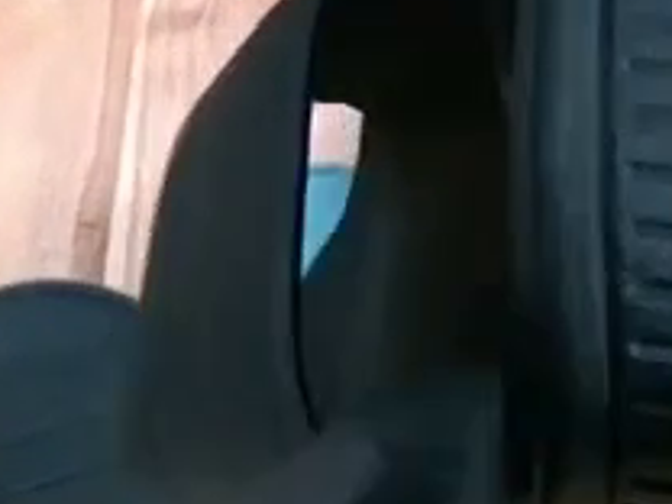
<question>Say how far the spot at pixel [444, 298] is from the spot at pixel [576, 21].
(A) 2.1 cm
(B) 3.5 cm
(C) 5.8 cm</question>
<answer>(B)</answer>
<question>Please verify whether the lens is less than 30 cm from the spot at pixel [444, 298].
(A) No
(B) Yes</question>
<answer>(B)</answer>
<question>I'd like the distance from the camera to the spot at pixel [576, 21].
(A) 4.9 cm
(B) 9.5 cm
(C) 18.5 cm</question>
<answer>(B)</answer>
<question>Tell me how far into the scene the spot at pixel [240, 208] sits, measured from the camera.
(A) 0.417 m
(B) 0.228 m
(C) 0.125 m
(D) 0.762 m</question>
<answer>(C)</answer>
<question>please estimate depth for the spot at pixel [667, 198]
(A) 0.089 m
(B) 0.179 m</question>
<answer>(A)</answer>
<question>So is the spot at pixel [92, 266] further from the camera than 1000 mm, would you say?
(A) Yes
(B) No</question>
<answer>(B)</answer>
